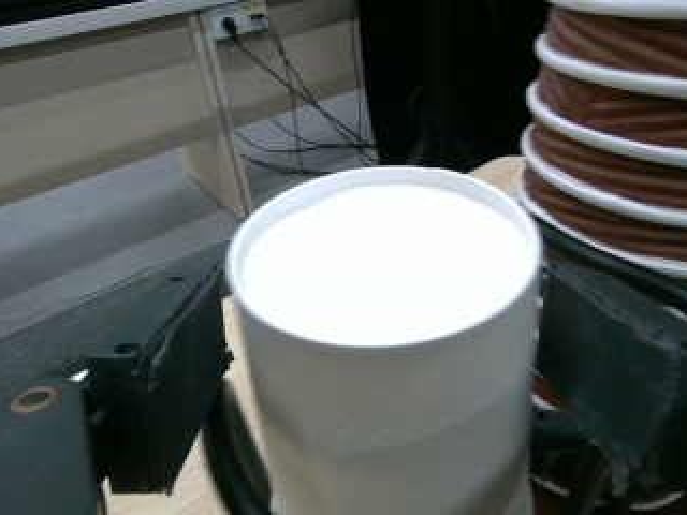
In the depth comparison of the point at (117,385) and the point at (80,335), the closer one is the point at (117,385).
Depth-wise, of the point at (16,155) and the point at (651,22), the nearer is the point at (651,22).
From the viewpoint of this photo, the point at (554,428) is 11.6 cm away.
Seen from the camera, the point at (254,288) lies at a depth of 8.1 cm.
